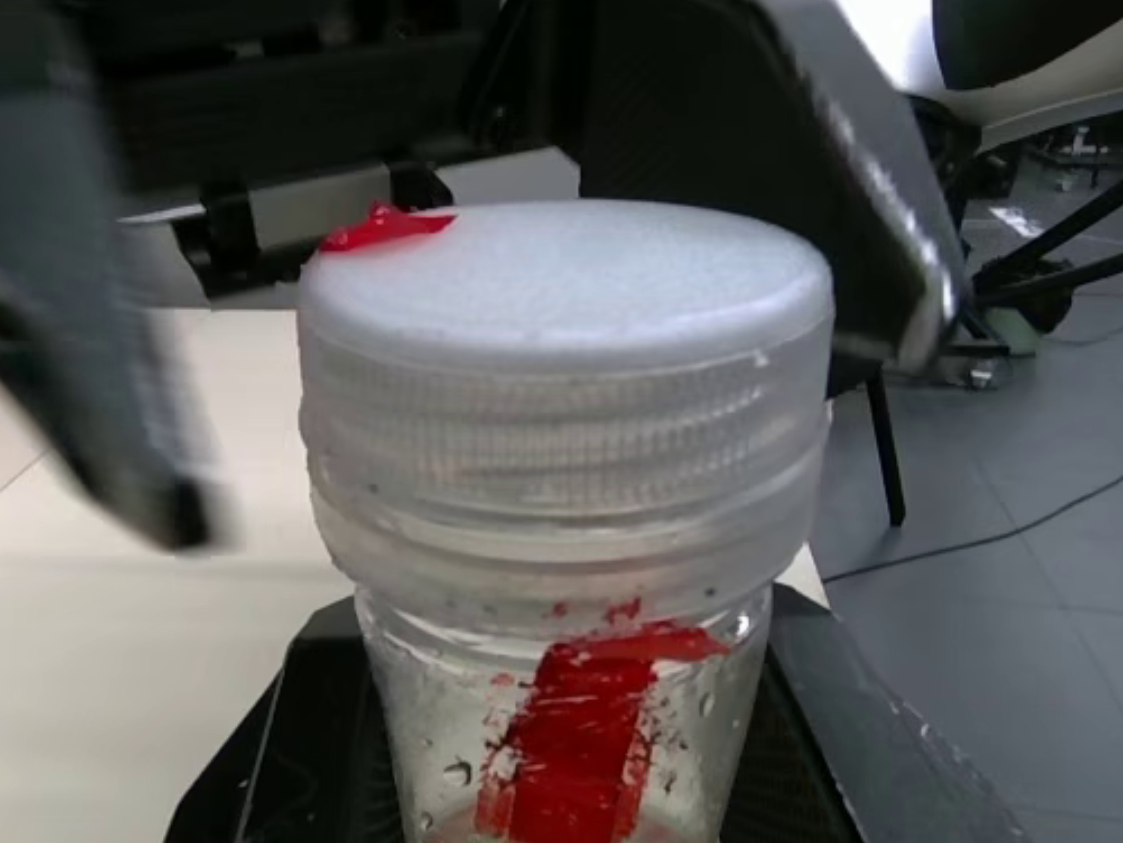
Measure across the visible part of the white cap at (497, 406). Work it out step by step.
Physical size ~ 3.5 cm
Edge pixels: (303, 406), (823, 406)
Size in pixels = 823 - 303 = 520 px
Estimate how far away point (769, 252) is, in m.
0.062
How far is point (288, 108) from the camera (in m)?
0.103
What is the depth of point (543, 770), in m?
0.063
